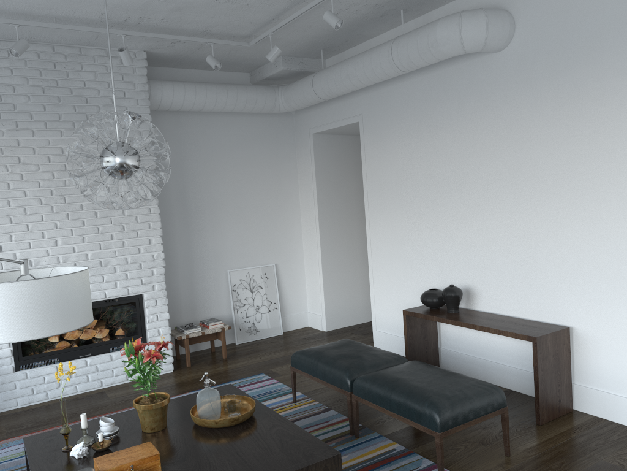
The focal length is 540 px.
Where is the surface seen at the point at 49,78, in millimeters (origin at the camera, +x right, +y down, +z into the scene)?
(-2377, -1416, 4897)

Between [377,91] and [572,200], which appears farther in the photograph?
[377,91]

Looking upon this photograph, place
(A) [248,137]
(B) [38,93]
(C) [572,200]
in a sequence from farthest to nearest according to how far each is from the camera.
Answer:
1. (A) [248,137]
2. (B) [38,93]
3. (C) [572,200]

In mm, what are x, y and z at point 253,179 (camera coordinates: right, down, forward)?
(-737, -677, 6632)

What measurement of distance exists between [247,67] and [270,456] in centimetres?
473

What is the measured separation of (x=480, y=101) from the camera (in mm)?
4420

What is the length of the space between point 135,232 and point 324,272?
2406 mm

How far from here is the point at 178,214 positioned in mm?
6149

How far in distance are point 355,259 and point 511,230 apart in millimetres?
2910

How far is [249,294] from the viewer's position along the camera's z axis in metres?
6.58

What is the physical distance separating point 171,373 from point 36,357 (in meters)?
1.26

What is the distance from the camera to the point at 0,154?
4.70 m

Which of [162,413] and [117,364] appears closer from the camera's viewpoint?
[162,413]

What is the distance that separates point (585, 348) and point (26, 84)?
5036 millimetres

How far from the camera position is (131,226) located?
5.29 metres

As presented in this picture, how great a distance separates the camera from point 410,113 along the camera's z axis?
512 centimetres

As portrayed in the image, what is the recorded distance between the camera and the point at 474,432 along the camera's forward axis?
146 inches

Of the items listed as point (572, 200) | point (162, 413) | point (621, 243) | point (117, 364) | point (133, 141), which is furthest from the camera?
point (117, 364)

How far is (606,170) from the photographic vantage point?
142 inches

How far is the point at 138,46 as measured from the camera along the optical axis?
5201 millimetres

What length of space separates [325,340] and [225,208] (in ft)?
6.40

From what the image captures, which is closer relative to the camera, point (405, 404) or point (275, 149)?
point (405, 404)

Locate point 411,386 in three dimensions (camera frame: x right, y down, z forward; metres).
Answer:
(0.60, 0.93, 3.35)
